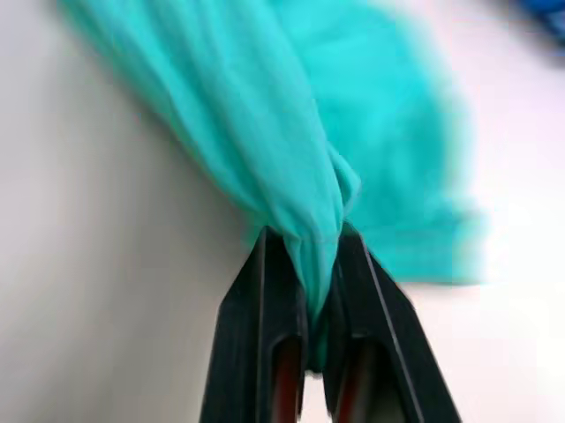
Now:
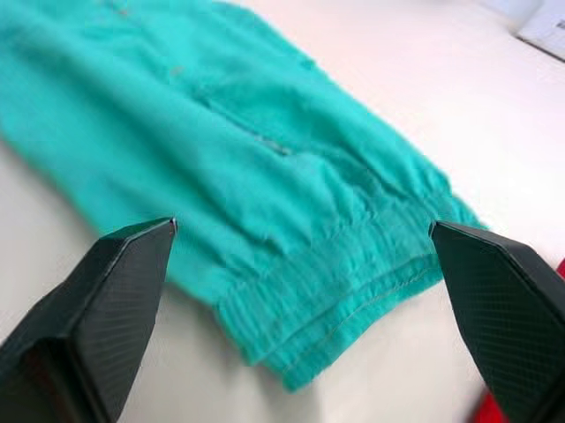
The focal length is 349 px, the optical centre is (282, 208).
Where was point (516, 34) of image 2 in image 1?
out of view
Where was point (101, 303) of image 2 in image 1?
on the gripper
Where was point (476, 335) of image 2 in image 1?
on the gripper
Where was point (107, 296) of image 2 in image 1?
on the gripper
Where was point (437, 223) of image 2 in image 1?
on the gripper
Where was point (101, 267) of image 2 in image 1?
on the gripper
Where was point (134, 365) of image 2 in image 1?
on the gripper
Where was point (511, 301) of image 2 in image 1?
on the gripper
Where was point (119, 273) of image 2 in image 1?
on the gripper
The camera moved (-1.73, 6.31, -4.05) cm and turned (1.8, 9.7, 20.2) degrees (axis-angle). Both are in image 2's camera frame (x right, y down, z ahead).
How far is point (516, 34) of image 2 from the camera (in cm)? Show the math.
Match in image 1: out of view, so can't triangulate
Depth by eye ~ 53.7 cm
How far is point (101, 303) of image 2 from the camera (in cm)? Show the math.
Match in image 1: it moves with the camera, so can't triangulate
Depth by eye ~ 6.1 cm
